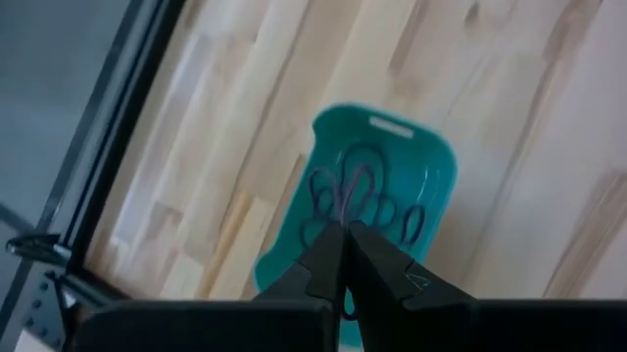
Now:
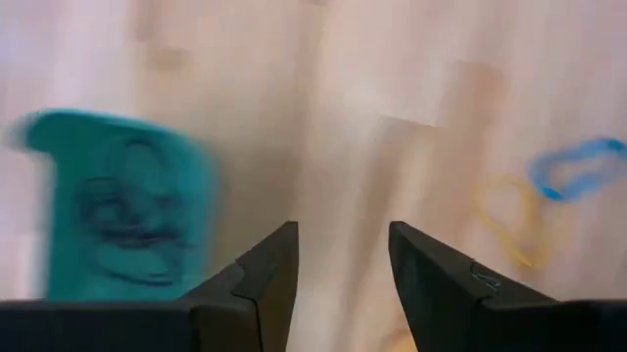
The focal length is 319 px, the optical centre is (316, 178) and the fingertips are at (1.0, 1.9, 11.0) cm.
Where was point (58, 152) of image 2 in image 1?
[322, 137]
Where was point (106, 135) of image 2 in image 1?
[352, 135]
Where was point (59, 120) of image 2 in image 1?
[337, 114]
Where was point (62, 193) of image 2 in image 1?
[308, 171]
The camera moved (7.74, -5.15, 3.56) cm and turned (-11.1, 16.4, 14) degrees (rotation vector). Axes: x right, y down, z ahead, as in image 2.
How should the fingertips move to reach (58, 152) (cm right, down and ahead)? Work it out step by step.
Match in image 1: (322, 137)
Lens distortion: small
With the camera's turn undone = (322, 137) rotated by (11.1, -16.4, -14) degrees = (208, 80)
Shift in x = 208 - 58 = 150 px
Pixels from centre = 208 - 316 = -108 px
Depth = (focal length · move right - pixels from centre · move ahead) / shift = (319 · 7.74 - (-108) · 3.56) / 150 = (2469.06 - (-384.48)) / 150 = 2853.54 / 150 = 19.0 cm
Right of the camera ≈ -15.6 cm
Down from the camera ≈ -1.6 cm
From the fingertips = (right, down, depth) - fingertips = (-15.6, -1.6, 19.0) - (1.0, 1.9, 11.0) = (-16.6, -3.5, 8.0) cm
Between the fingers? no
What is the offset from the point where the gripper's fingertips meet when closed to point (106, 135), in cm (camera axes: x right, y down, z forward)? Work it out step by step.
Match in image 1: (352, 135)
Lens distortion: small
With the camera's turn undone = (352, 135) rotated by (11.1, -16.4, -14) degrees = (240, 72)
Shift in x = 240 - 106 = 134 px
Pixels from centre = 240 - 316 = -76 px
Depth = (focal length · move right - pixels from centre · move ahead) / shift = (319 · 7.74 - (-76) · 3.56) / 134 = (2469.06 - (-270.56)) / 134 = 2739.62 / 134 = 20.4 cm
Right of the camera ≈ -13.6 cm
Down from the camera ≈ -2.8 cm
From the fingertips = (right, down, depth) - fingertips = (-13.6, -2.8, 20.4) - (1.0, 1.9, 11.0) = (-14.6, -4.7, 9.4) cm
Between the fingers? no
